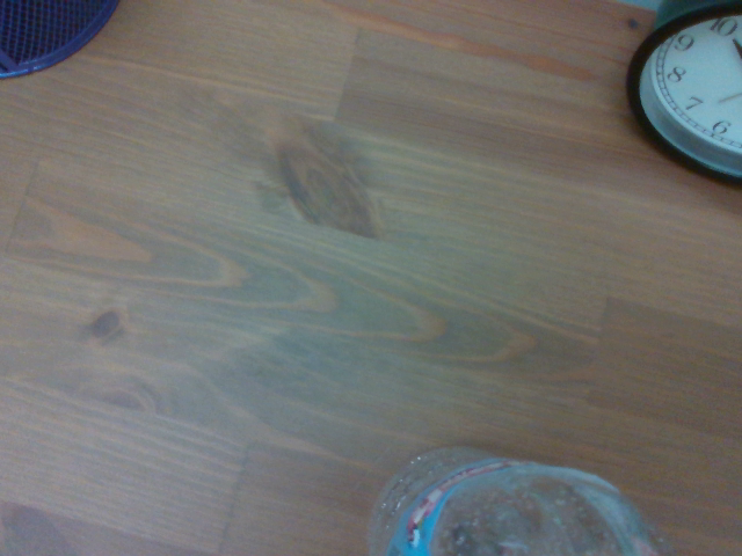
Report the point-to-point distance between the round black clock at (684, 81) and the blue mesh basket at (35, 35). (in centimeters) 25.8 centimetres
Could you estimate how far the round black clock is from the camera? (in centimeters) 27.2 centimetres, roughly.
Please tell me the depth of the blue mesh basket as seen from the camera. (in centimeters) About 28.8 centimetres.
